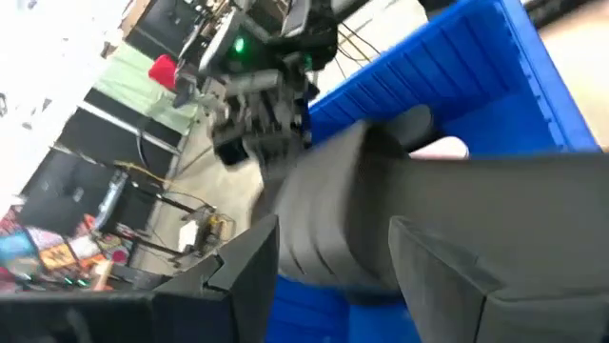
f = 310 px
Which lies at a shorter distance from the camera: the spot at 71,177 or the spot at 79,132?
It's the spot at 71,177.

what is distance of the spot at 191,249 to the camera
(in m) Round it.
3.1 m from the camera.

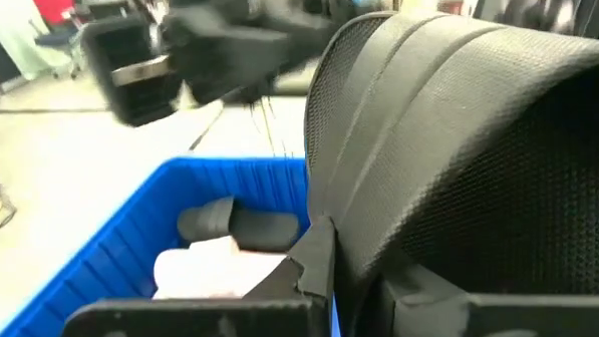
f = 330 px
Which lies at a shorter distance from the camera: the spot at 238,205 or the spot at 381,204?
It's the spot at 381,204.

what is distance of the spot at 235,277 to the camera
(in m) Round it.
0.5 m from the camera.

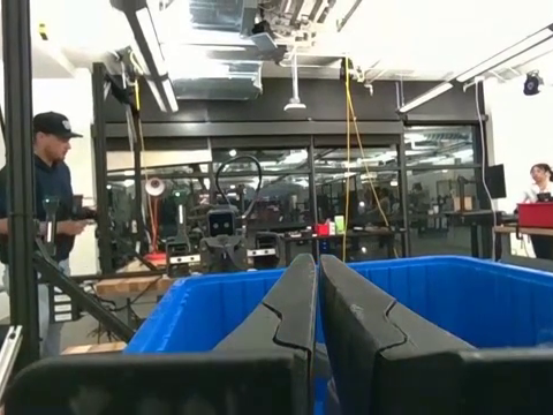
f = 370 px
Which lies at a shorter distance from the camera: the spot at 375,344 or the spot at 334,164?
It's the spot at 375,344.

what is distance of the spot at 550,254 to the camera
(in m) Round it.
3.3 m from the camera.

